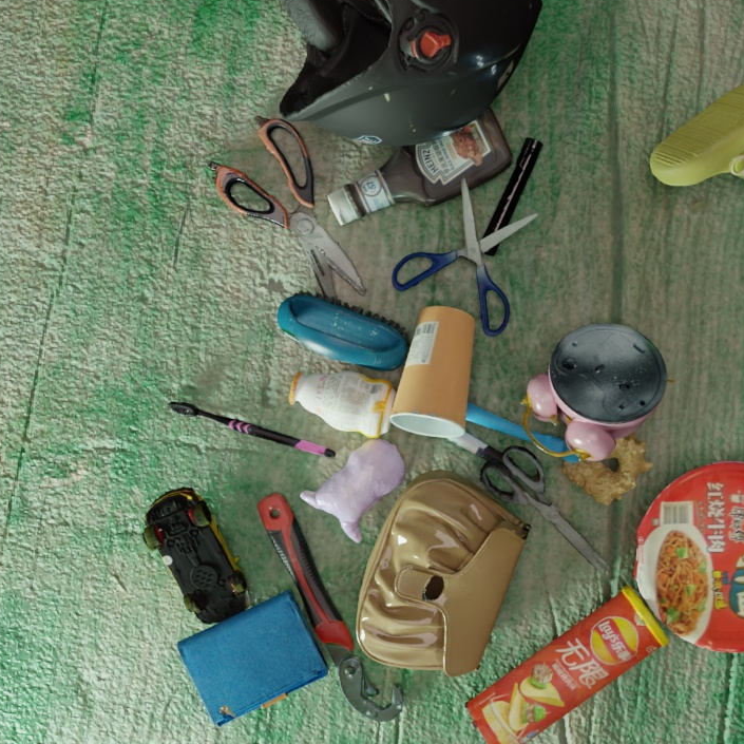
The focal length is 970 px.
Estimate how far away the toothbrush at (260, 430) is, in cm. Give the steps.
Opposite edges: (168, 404), (335, 456)
Real size across the line of sight: about 18.8 cm
Size in pixels = sqrt((335 - 168)^2 + (456 - 404)^2) = 175 px
Depth = focal length * real size / size in pixels = 970 * 18.8 / 175 = 104.2 cm
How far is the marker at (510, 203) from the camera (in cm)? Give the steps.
Opposite edges: (535, 139), (486, 254)
Real size across the line of sight: about 13.3 cm
Size in pixels = sqrt((535 - 486)^2 + (254 - 139)^2) = 125 px
Depth = focal length * real size / size in pixels = 970 * 13.3 / 125 = 103.2 cm
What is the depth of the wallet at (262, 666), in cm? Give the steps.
Opposite edges: (195, 687), (311, 630)
Real size across the line of sight: about 13.8 cm
Size in pixels = sqrt((311 - 195)^2 + (687 - 630)^2) = 129 px
Depth = focal length * real size / size in pixels = 970 * 13.8 / 129 = 103.8 cm
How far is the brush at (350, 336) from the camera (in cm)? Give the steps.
Opposite edges: (277, 311), (406, 354)
Real size across the line of sight: about 14.2 cm
Size in pixels = sqrt((406 - 277)^2 + (354 - 311)^2) = 136 px
Depth = focal length * real size / size in pixels = 970 * 14.2 / 136 = 101.3 cm
